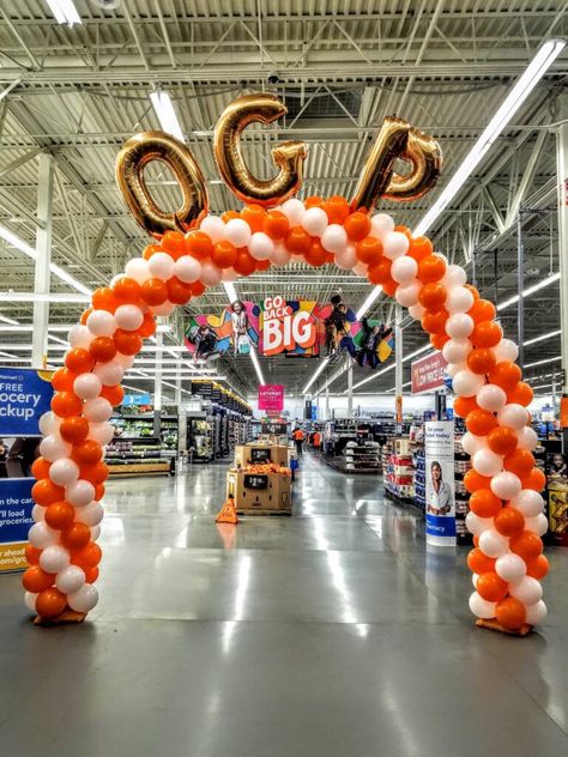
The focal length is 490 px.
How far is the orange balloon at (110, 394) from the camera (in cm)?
429.7
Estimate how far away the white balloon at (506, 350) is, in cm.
407.0
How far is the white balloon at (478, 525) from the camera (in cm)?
402.7
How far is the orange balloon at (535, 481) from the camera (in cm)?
395.7
